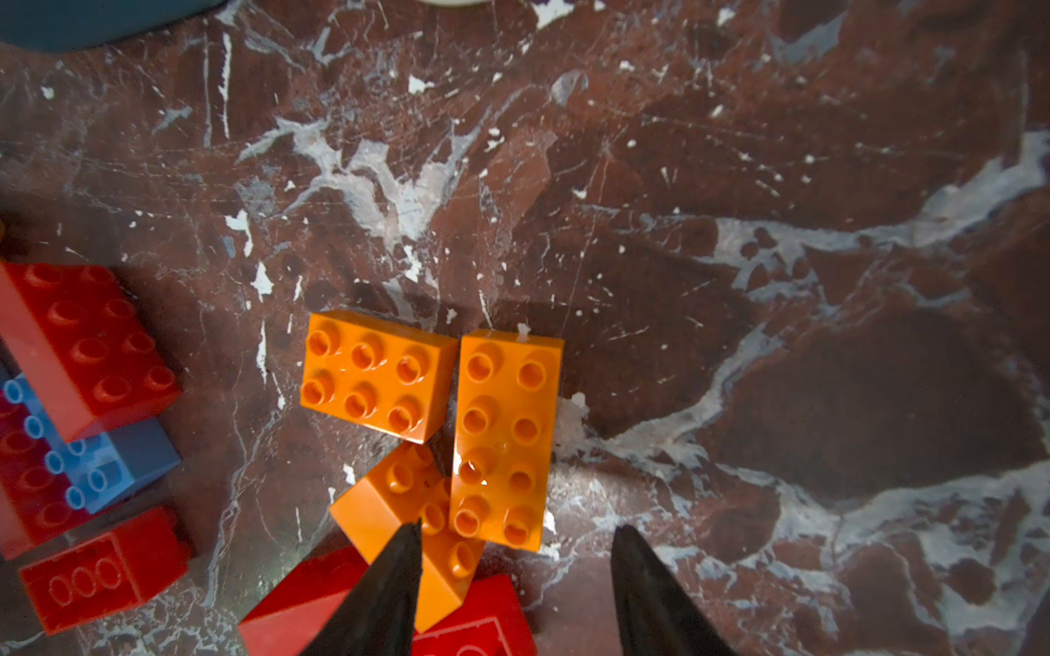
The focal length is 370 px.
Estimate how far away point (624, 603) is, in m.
0.08
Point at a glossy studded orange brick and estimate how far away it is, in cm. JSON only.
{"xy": [508, 365], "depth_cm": 11.5}
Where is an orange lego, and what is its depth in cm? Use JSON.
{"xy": [402, 493], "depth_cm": 12.1}
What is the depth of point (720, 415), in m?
0.12
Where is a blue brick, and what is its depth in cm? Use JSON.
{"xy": [118, 461], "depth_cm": 15.2}
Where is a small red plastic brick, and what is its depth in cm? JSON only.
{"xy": [104, 577], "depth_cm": 15.8}
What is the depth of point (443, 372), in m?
0.13
